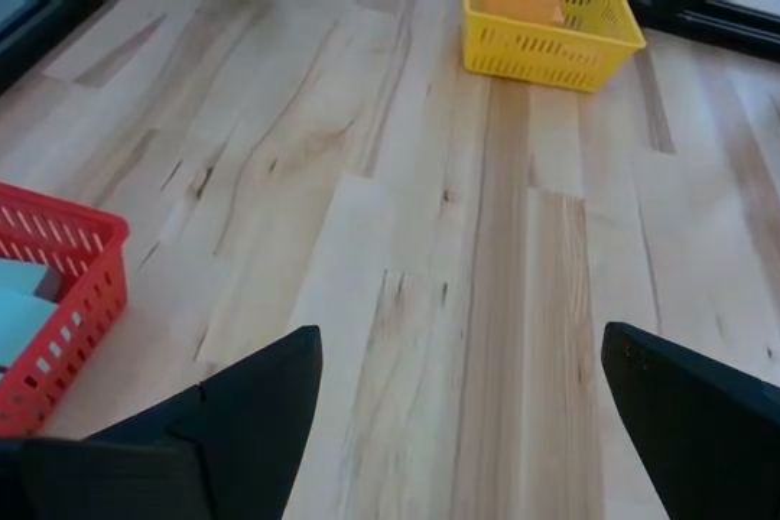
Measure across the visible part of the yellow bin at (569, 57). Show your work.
Actual span ≈ 14.5 cm
Opposite edges: (464, 46), (643, 46)
Apparent span = 643 - 464 = 179 px
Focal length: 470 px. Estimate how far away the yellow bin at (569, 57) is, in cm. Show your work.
Depth = focal length × actual span / apparent span = 470 × 14.5 / 179 = 38.1 cm
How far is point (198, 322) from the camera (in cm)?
24.2
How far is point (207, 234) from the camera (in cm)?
27.2
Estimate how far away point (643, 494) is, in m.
0.233
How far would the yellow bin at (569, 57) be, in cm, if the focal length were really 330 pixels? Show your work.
Depth = focal length × actual span / apparent span = 330 × 14.5 / 179 = 26.7 cm
